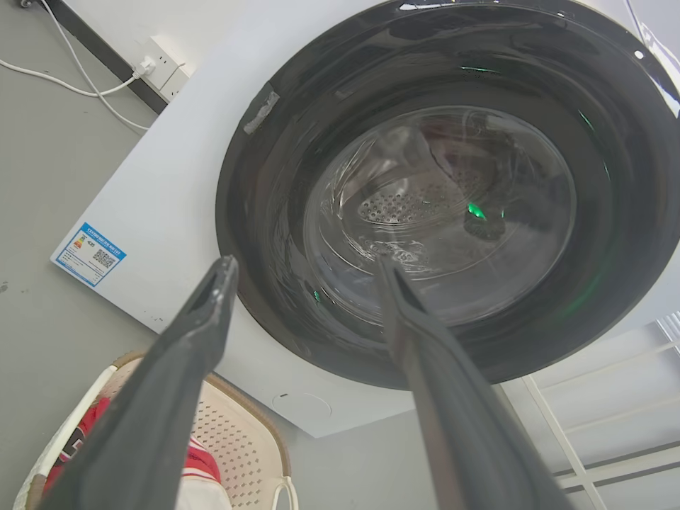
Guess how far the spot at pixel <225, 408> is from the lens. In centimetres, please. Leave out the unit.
50.1
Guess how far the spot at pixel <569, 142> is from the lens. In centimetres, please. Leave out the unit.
35.4
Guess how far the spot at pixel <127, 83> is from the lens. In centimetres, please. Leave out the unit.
88.8
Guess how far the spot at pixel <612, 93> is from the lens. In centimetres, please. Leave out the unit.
31.4
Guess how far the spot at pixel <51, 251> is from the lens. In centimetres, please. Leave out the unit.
53.9
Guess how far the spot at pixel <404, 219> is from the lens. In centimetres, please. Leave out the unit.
48.5
